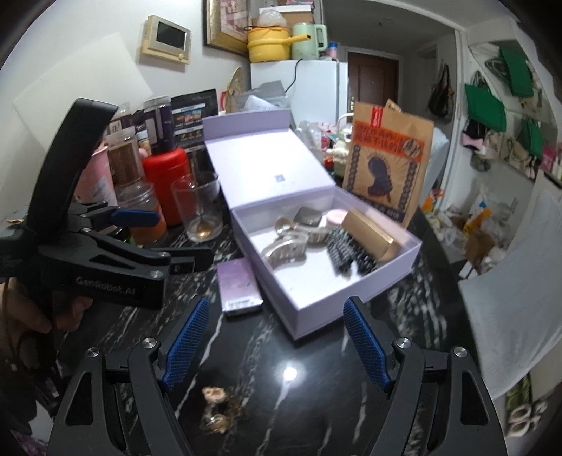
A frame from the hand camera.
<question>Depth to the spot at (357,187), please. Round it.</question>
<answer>Roughly 0.41 m</answer>
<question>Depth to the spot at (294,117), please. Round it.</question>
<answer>Roughly 1.00 m</answer>
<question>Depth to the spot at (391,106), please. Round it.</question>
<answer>Roughly 0.31 m</answer>
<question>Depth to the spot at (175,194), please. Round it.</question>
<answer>Roughly 0.32 m</answer>
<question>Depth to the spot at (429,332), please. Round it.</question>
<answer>Roughly 0.22 m</answer>
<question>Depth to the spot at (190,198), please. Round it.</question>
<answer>Roughly 0.32 m</answer>
